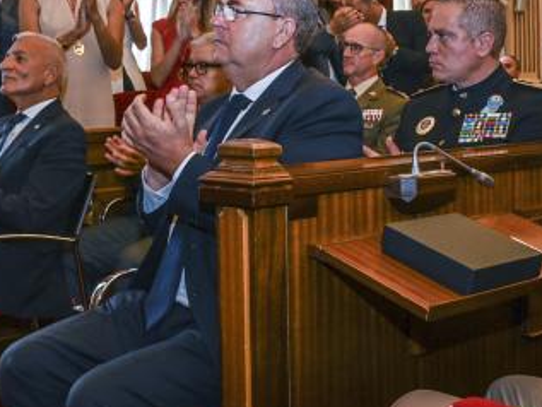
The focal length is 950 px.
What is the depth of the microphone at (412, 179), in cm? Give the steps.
Opposite edges: (392, 196), (491, 175)
Actual span across the view ≈ 20.7 cm
Apparent span = √((491 - 392)² + (196 - 175)²) = 101 px
Depth = focal length · actual span / apparent span = 950 · 20.7 / 101 = 194.7 cm
